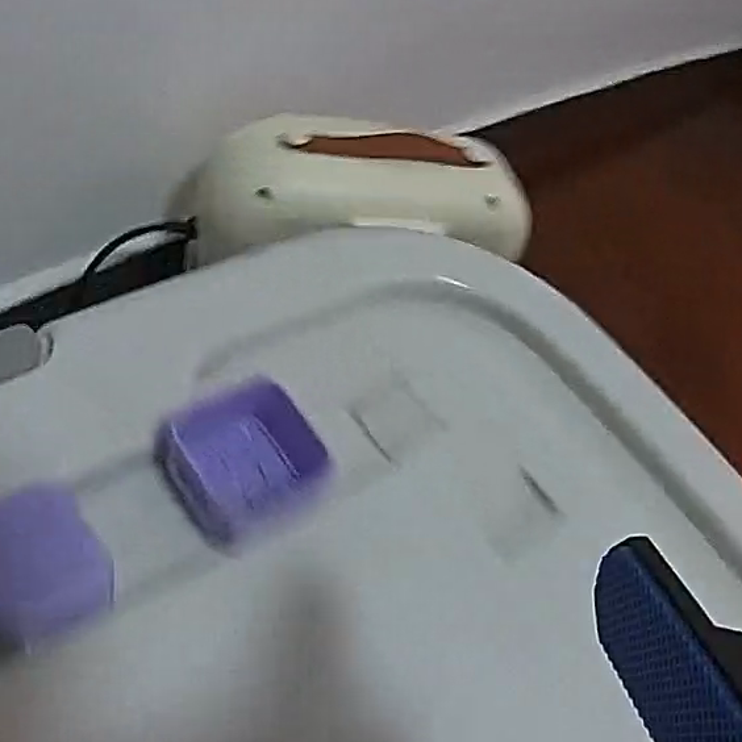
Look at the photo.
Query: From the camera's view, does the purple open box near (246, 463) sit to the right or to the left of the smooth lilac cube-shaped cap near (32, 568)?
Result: right
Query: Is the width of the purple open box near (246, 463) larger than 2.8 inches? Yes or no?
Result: no
